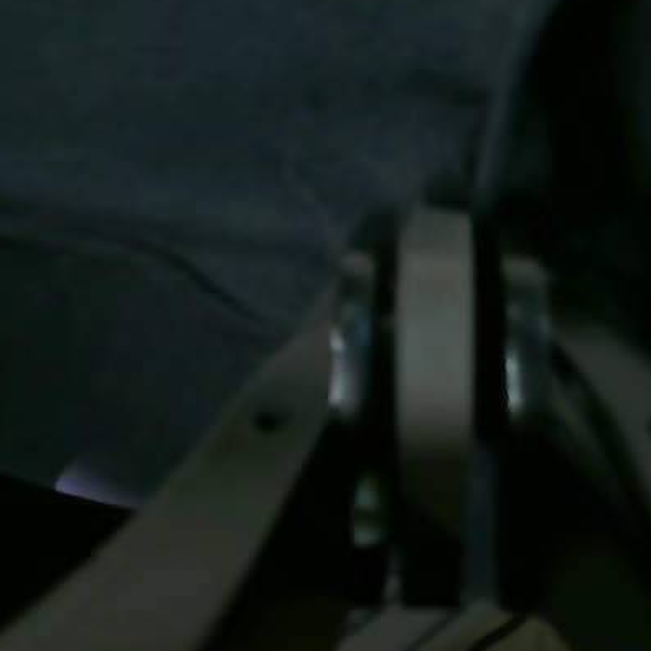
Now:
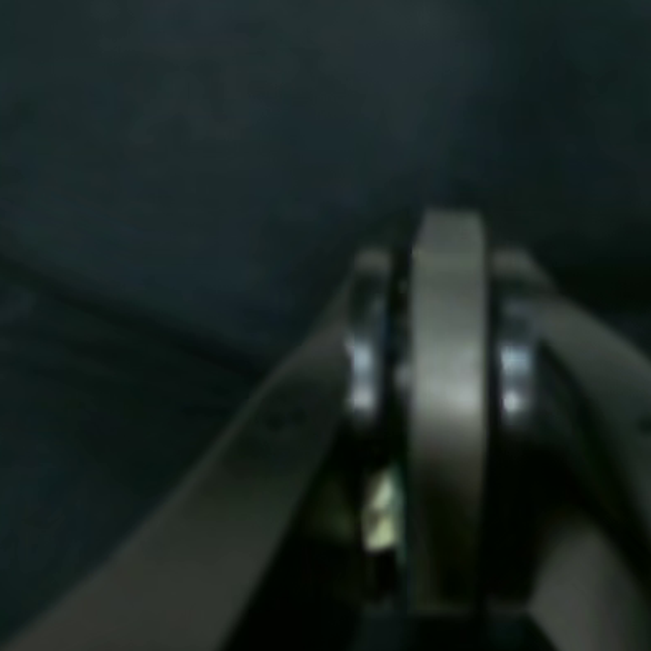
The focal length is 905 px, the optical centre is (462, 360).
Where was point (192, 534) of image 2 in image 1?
on the gripper
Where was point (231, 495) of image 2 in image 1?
on the gripper
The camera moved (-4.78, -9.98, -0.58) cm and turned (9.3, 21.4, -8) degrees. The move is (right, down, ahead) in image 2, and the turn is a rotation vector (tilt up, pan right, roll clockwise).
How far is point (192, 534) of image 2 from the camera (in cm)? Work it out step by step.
In image 1: it moves with the camera, so can't triangulate
Depth ≈ 7.2 cm
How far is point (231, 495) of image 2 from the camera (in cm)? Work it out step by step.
In image 1: it moves with the camera, so can't triangulate
Depth ≈ 7.7 cm
